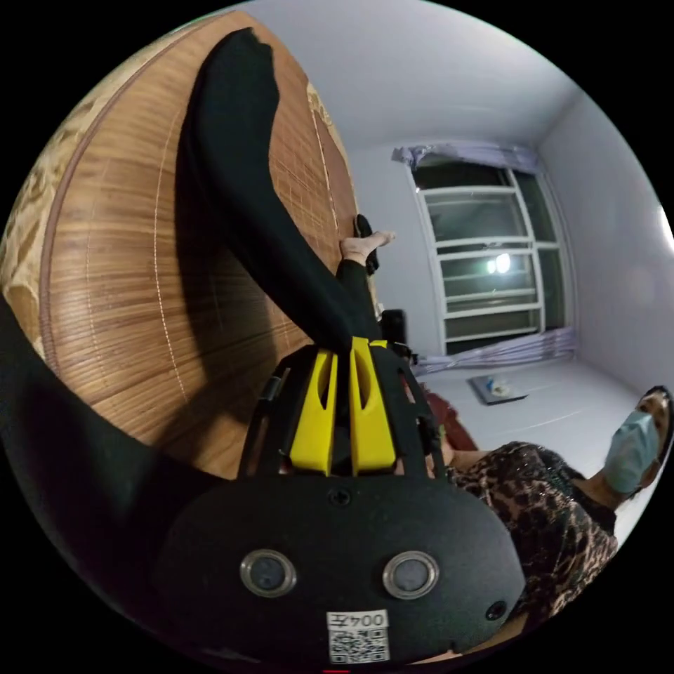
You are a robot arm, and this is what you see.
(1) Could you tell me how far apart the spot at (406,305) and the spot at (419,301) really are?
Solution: About 0.20 m, straight-line.
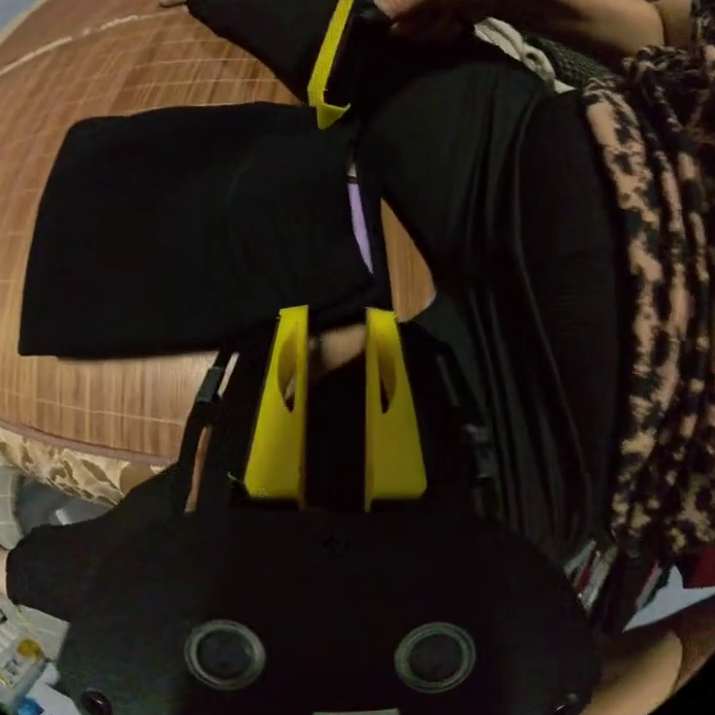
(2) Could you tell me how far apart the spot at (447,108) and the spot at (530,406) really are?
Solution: About 0.30 m, straight-line.
